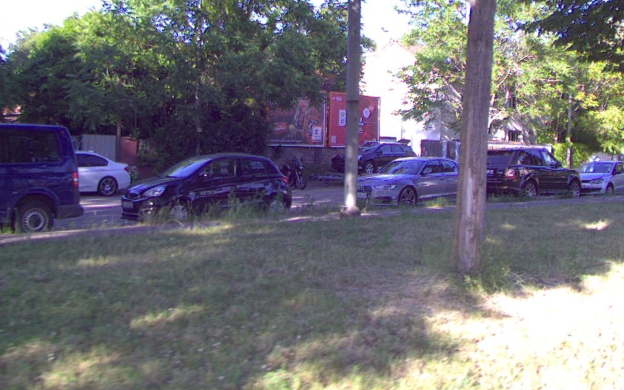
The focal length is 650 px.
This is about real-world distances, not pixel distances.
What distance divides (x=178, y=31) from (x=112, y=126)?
6056mm

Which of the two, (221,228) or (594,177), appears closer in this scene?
(221,228)

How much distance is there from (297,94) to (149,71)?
6198mm

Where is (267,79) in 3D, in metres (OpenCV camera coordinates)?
(-1.64, -3.95, 22.83)

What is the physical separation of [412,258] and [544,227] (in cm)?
427

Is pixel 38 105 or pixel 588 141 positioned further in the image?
pixel 588 141

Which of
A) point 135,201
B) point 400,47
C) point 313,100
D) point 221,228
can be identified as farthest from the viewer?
point 400,47

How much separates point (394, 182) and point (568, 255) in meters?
8.87

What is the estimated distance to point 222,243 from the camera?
7923 mm

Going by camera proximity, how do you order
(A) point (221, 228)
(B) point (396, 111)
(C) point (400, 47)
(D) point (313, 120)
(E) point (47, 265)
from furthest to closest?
1. (C) point (400, 47)
2. (B) point (396, 111)
3. (D) point (313, 120)
4. (A) point (221, 228)
5. (E) point (47, 265)

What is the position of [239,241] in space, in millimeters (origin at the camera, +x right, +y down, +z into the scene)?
(-916, 559, 8064)

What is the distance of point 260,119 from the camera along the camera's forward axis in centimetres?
2898

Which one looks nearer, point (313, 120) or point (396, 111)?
point (313, 120)

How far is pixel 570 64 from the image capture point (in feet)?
155

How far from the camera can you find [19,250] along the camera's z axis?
274 inches

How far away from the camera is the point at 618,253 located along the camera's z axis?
9.16m

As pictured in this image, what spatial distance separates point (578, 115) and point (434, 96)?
1744 centimetres

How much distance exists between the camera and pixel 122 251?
738cm

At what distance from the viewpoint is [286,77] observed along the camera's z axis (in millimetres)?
22415

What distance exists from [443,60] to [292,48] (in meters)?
17.9

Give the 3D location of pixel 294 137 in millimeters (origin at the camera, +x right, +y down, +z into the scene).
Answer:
(-875, -2640, 30894)

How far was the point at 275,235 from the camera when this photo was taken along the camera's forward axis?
8638 millimetres

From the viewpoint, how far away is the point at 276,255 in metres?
7.41
